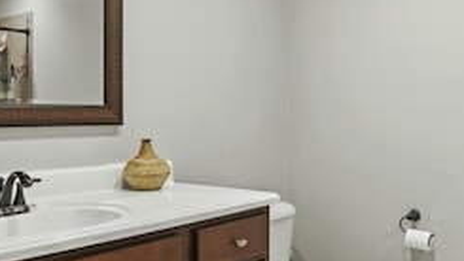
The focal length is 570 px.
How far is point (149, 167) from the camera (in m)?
2.140
